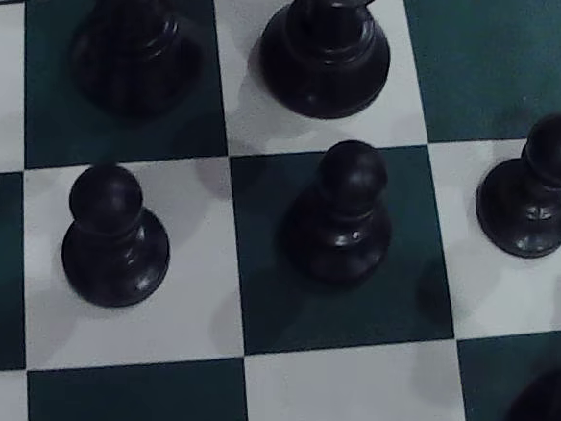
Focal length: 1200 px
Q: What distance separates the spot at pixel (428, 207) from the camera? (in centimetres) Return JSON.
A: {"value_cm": 21.2}
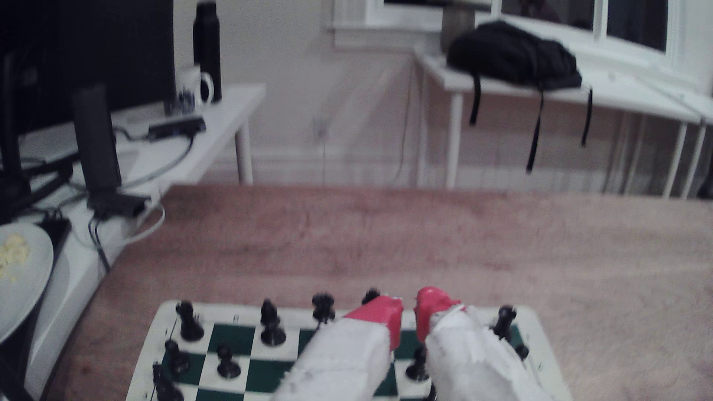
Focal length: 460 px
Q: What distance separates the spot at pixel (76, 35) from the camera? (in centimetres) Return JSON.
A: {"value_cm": 54.3}
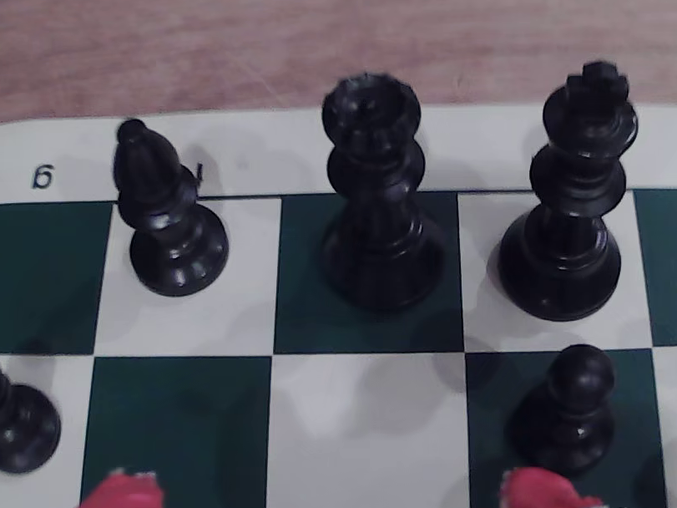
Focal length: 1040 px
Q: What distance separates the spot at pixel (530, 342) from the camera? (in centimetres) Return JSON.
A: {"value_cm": 19.6}
